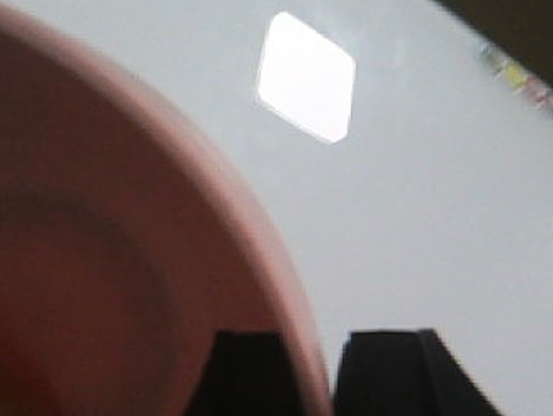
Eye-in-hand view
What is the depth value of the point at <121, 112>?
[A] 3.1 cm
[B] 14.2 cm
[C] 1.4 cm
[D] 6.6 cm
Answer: B
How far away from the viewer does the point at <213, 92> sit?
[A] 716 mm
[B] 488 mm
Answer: B
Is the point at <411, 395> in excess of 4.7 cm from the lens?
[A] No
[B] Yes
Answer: B
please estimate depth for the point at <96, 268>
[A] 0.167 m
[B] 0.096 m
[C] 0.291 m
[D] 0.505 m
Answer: A
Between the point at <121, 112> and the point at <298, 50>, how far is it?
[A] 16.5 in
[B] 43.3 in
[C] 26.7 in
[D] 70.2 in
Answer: A
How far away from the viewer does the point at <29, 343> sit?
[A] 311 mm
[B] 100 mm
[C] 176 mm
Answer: C
